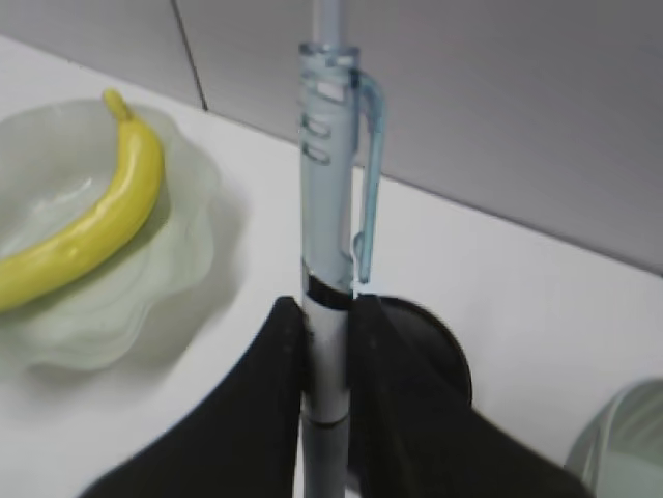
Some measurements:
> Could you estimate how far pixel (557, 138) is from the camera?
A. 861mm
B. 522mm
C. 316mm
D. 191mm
C
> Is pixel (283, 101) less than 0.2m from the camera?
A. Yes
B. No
B
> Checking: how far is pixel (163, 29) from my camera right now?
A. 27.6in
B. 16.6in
B
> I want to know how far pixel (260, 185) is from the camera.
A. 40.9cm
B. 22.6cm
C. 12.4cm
A
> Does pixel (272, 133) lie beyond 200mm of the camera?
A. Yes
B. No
A
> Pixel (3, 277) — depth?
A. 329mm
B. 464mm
A
